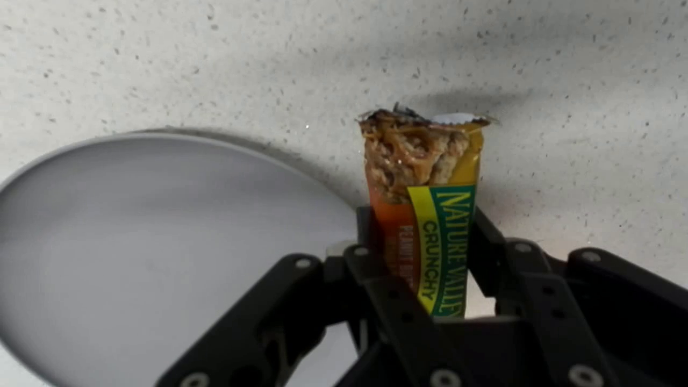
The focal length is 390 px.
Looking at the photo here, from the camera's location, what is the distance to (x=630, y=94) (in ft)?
0.682

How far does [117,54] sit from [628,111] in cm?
26.4

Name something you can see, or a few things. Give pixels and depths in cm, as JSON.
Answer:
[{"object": "snack bar", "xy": [424, 215], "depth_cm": 14.6}, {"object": "grey plate", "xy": [162, 242], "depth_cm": 24.1}]

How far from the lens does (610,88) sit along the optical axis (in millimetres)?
206

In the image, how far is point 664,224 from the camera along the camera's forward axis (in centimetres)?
25.4

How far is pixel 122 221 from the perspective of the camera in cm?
23.2

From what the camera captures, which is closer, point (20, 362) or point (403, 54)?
point (403, 54)

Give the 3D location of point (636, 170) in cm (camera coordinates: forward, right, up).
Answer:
(23.2, 17.1, 1.1)

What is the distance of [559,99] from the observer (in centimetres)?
20.8

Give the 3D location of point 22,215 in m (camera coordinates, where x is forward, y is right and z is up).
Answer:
(0.222, -0.184, -0.015)

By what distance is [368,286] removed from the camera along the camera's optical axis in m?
0.100

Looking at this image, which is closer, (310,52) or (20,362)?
(310,52)

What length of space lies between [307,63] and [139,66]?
0.268 feet

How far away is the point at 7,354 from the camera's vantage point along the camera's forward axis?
29.1 cm

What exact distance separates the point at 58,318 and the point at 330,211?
20.3 centimetres

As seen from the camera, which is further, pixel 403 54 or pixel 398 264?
pixel 403 54

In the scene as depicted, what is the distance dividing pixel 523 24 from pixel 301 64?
0.108 metres

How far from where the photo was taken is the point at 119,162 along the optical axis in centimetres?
21.1
